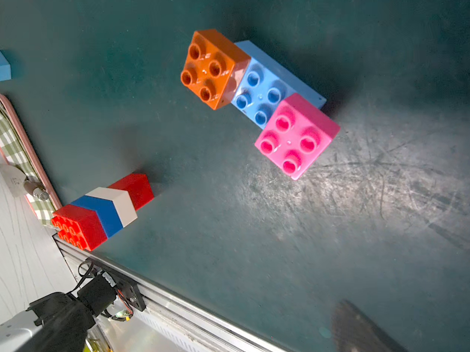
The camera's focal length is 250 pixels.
Question: Hey, is the pink square brick at pixel 301,131 more than 20 cm away from the gripper's fingertips if you measure in a straight line?
A) No B) Yes
Answer: A) No

Question: To reach the orange square brick at pixel 215,64, does the gripper need to move down or up in the image?
A) up B) down
Answer: A) up

Question: gripper goes 6 cm forward, fingertips past the orange square brick at pixel 215,64?
A) Yes B) No
Answer: B) No

